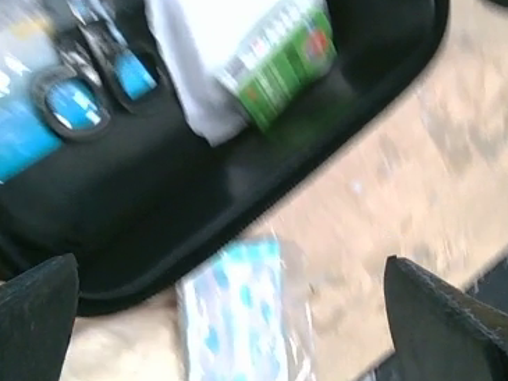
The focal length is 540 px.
Q1. is the green label over 6 cm wide
Options: Yes | No
A1. No

Q2. i need the depth for the green label
Options: 231 cm | 53 cm | 111 cm | 26 cm
A2. 26 cm

